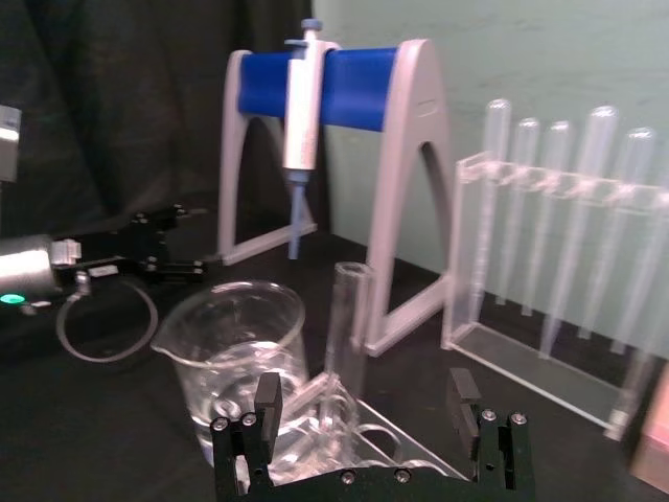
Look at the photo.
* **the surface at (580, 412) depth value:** 32.6 cm.
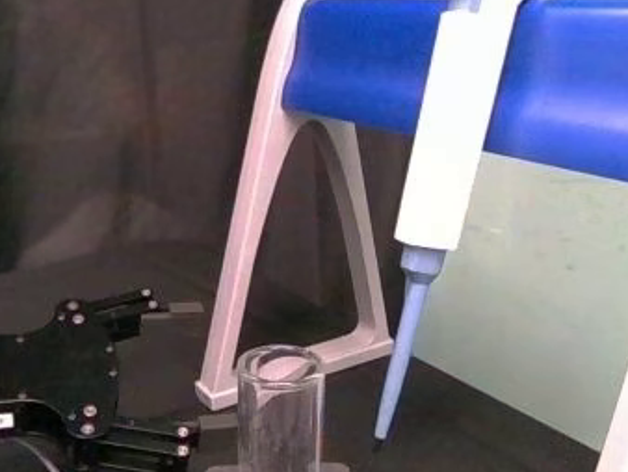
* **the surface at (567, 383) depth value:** 83.3 cm.
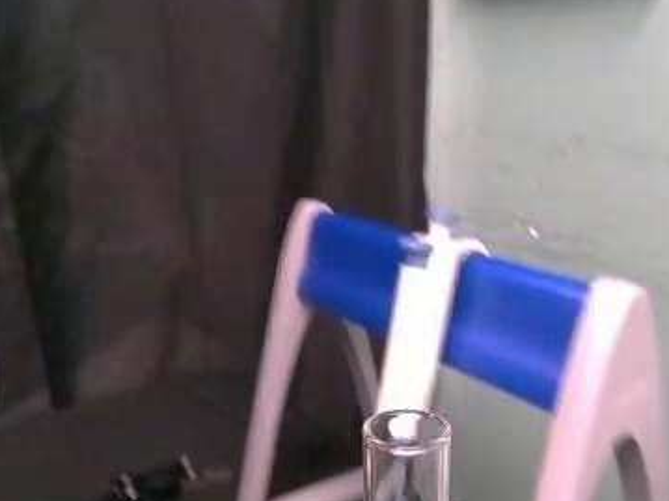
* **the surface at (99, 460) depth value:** 71.3 cm.
